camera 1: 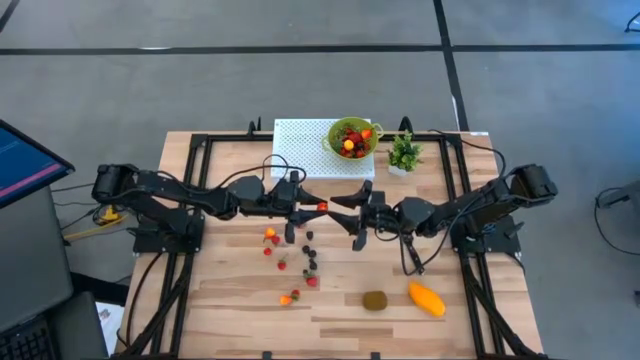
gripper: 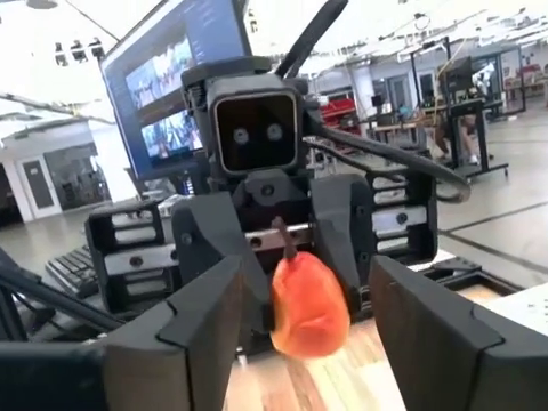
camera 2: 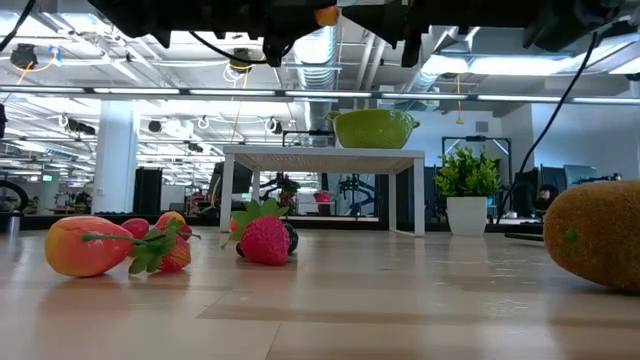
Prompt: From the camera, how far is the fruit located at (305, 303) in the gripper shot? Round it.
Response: Roughly 0.1 meters from the viewpoint.

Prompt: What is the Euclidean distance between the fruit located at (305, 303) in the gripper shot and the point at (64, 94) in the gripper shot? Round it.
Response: About 5.4 meters apart.

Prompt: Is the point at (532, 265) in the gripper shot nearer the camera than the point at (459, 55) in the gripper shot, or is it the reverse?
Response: Going with the point at (532, 265) in the gripper shot.

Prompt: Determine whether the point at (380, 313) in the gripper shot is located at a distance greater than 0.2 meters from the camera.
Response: No

